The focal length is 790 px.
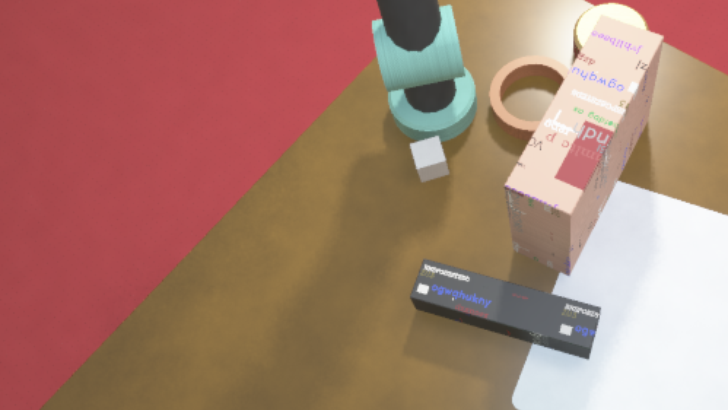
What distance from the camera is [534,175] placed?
2.208 ft

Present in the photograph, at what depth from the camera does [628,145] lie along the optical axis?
0.780 m

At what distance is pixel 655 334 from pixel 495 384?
0.162m

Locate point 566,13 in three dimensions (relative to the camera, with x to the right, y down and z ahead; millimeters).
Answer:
(243, -230, 921)

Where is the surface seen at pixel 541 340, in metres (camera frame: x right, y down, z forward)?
(0.169, 0.129, 0.746)

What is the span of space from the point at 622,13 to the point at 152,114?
1552 millimetres

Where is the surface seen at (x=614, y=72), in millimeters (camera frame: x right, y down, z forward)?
(229, -121, 698)

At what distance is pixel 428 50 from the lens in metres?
0.767

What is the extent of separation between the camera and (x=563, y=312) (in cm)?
73.3

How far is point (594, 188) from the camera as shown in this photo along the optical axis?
2.311 feet

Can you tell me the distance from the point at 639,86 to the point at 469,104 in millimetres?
212

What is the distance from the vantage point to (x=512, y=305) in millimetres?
748

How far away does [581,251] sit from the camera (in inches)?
31.16

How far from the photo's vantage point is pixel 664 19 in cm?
194.8

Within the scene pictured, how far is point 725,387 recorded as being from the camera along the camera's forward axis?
2.330 ft
